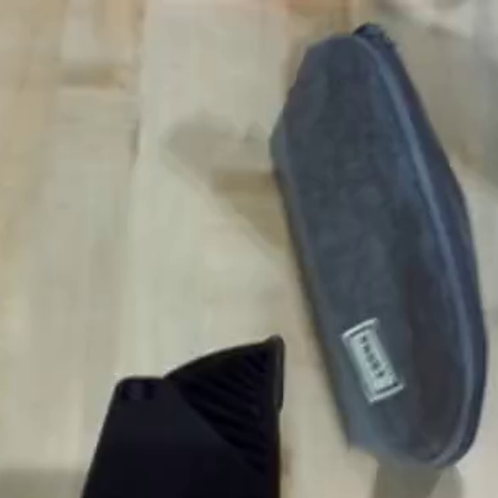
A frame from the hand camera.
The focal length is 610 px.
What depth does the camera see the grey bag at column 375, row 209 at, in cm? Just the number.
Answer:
29.2
